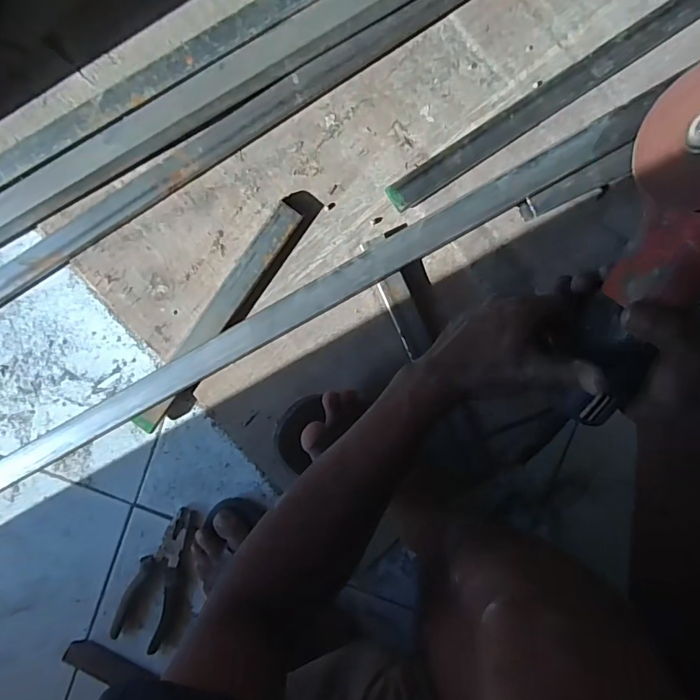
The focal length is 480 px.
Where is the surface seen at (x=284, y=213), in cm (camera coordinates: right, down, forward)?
(-7.9, -16.5, 58.4)

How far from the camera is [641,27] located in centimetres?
55.2

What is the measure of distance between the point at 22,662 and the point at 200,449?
407 millimetres

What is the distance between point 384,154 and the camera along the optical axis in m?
0.588

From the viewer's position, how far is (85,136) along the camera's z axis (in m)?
0.566

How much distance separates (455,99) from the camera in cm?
57.8

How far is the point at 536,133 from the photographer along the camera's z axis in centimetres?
57.5

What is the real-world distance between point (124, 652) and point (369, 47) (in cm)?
84.2

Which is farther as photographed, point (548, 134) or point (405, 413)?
point (548, 134)

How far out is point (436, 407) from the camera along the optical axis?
1.246ft

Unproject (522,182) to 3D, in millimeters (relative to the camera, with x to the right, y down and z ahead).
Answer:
(174, -168, 486)

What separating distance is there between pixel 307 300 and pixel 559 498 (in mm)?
413

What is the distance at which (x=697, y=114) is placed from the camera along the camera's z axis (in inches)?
12.31

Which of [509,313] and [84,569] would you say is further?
[84,569]

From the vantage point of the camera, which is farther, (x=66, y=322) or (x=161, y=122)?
(x=66, y=322)

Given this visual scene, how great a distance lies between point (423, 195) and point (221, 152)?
0.248 m

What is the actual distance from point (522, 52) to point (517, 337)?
15.65 inches

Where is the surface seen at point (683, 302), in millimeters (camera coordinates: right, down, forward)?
(235, -34, 340)

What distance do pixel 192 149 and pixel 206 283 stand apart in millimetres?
159

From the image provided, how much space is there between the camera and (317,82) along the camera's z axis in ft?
1.855

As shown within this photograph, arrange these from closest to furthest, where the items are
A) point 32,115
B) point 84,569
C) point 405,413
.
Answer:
1. point 405,413
2. point 32,115
3. point 84,569

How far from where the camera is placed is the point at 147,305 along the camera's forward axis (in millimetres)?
615

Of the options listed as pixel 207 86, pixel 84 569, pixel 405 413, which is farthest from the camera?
pixel 84 569
